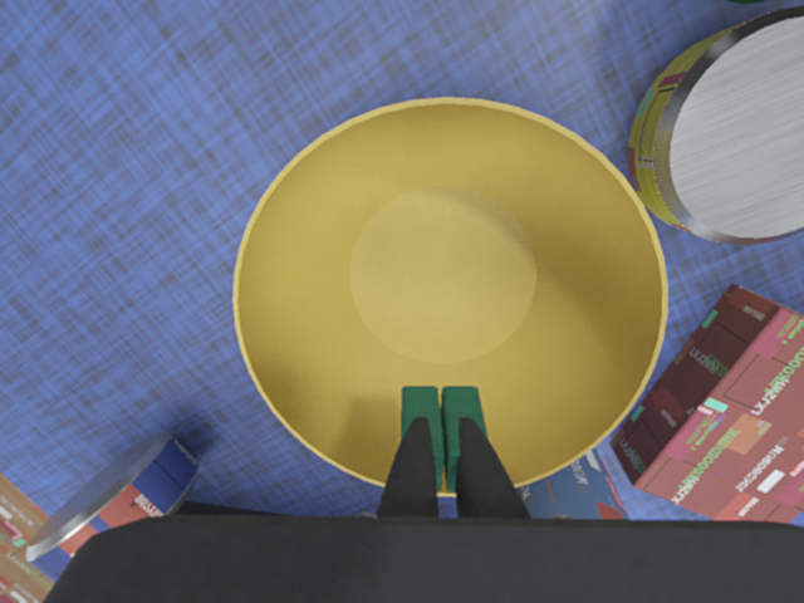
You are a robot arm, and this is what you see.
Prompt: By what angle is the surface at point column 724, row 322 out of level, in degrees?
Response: 90 degrees

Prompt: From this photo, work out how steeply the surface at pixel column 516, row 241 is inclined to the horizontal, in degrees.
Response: 0 degrees

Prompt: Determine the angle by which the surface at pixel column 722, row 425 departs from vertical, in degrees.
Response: 90 degrees

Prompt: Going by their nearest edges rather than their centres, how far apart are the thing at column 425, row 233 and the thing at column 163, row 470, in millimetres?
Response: 104 millimeters

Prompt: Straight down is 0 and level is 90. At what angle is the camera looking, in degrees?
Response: 22 degrees

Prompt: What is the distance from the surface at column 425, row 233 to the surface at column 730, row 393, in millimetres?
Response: 161 millimeters

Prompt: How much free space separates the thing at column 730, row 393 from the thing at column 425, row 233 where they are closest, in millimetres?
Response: 58 millimeters

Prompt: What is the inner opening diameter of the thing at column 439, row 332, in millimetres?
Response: 159 millimeters

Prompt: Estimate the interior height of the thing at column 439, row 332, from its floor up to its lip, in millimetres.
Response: 62 millimeters

